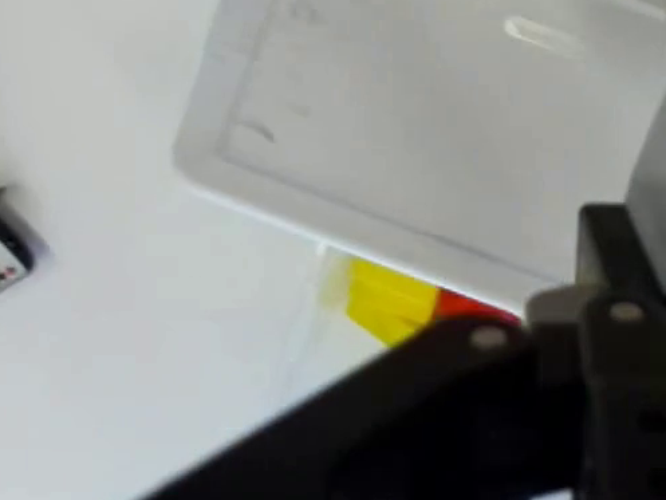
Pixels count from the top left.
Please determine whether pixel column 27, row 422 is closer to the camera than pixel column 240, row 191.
No.

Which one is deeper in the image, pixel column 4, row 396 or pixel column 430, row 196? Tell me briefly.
My answer is pixel column 4, row 396.

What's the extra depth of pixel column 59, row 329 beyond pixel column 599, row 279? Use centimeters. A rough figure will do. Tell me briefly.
The gap is 66cm.

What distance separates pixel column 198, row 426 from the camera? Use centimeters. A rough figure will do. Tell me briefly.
Around 83cm.

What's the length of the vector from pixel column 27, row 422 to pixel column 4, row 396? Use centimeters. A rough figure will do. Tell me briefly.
I get 3cm.

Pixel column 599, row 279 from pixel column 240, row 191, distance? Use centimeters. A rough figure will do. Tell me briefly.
I'd say 39cm.

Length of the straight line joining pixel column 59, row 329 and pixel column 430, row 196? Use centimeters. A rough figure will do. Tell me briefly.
About 40cm, straight-line.

